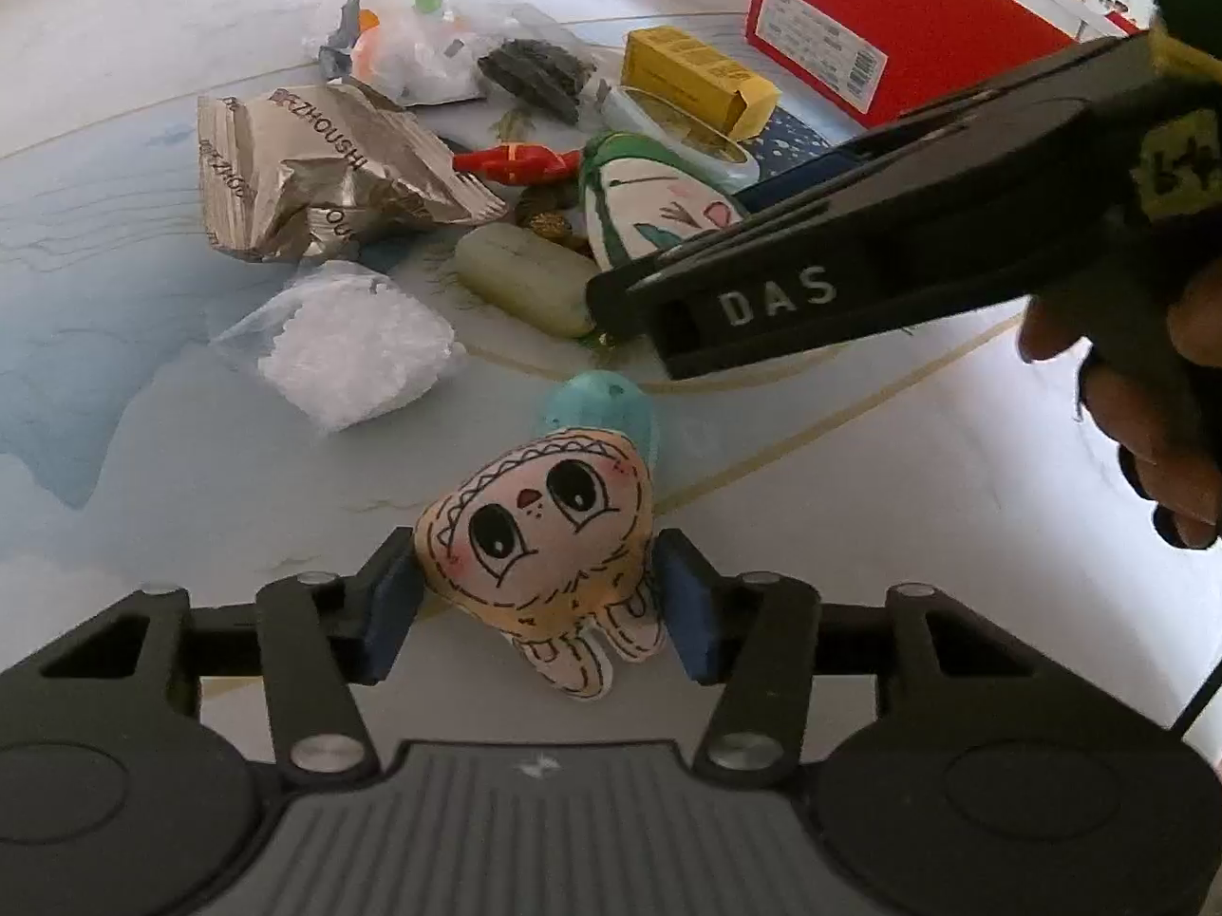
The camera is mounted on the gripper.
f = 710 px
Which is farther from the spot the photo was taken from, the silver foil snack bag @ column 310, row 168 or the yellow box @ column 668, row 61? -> The yellow box
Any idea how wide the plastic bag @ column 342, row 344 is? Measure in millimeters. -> 49 mm
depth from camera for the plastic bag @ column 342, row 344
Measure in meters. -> 0.202 m
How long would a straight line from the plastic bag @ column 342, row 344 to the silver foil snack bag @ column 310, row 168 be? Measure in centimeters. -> 7.0 cm
